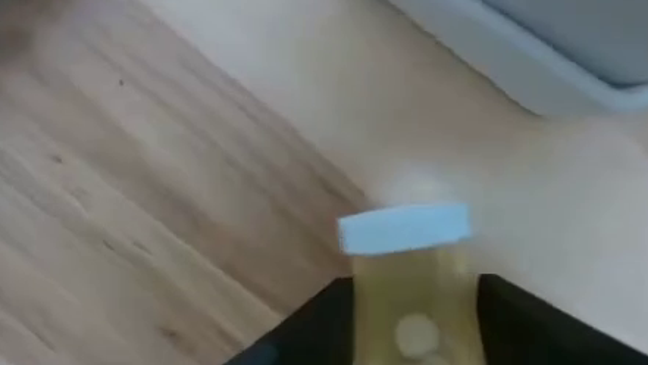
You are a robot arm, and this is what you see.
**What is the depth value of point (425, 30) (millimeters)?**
That's 119 millimeters.

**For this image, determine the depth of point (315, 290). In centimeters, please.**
Around 11.5 centimeters.

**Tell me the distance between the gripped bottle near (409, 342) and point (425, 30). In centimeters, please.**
Somewhere around 7.5 centimeters.

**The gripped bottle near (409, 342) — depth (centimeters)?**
I'd say 10.5 centimeters.

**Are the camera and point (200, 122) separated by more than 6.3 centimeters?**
yes

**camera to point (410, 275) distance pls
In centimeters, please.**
Around 10.6 centimeters.

